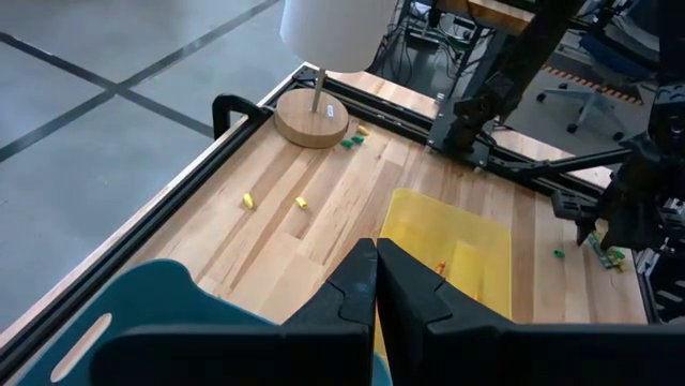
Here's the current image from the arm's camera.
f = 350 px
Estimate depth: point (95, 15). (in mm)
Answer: 2412 millimetres
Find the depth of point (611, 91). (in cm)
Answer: 297 centimetres
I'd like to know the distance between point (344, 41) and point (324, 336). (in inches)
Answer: 20 inches
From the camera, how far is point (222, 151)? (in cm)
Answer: 59 centimetres
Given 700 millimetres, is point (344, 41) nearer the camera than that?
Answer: yes
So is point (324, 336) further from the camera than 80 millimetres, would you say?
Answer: no
